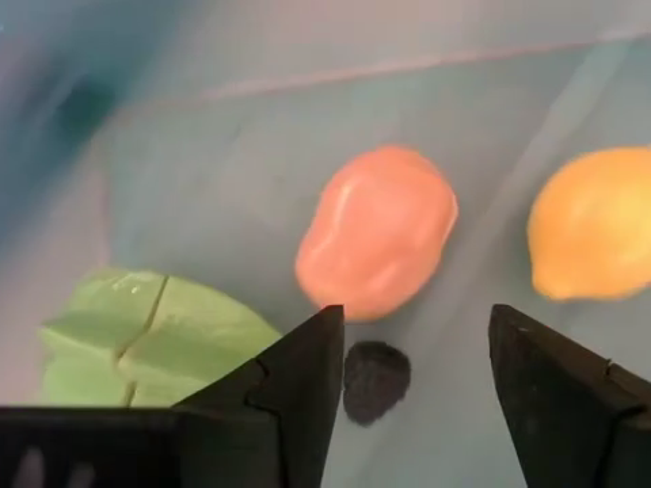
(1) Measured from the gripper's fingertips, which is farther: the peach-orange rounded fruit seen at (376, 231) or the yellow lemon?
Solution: The yellow lemon.
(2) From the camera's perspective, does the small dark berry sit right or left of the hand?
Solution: Left.
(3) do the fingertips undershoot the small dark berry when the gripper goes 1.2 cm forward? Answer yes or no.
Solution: Yes.
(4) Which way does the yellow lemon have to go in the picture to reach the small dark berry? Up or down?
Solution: Down.
